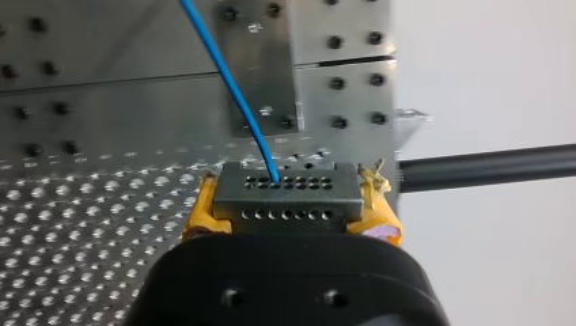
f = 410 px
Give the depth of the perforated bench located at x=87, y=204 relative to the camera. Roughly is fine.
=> 36 centimetres
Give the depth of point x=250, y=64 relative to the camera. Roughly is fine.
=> 33 centimetres
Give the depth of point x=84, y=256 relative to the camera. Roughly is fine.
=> 37 centimetres
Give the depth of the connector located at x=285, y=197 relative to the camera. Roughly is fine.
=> 12 centimetres
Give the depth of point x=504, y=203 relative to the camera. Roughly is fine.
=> 43 centimetres
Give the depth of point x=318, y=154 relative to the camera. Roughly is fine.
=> 35 centimetres
